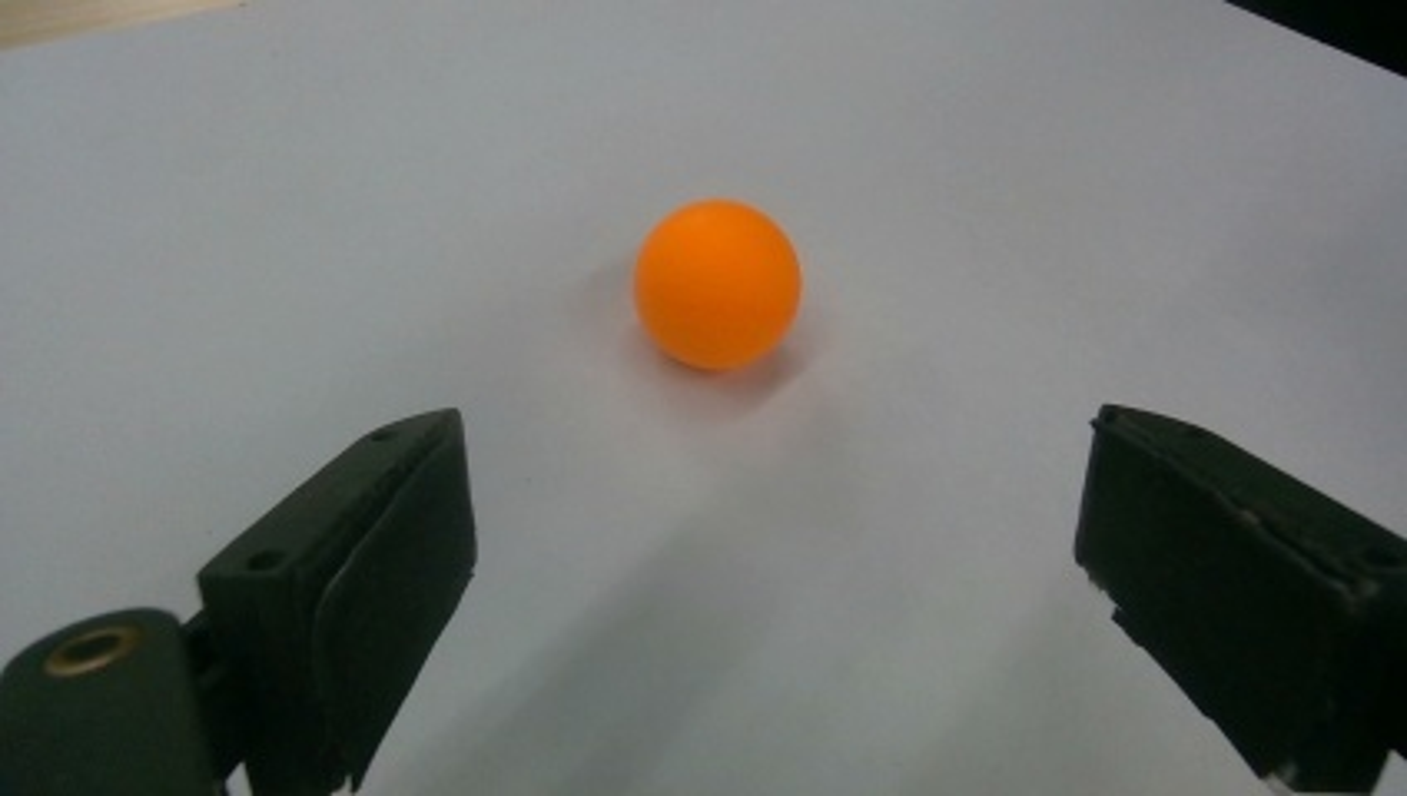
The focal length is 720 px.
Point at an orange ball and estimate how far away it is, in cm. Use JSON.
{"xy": [715, 270], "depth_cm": 15.7}
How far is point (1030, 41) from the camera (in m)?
0.313
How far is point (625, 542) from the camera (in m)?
0.153
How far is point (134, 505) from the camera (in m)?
0.145
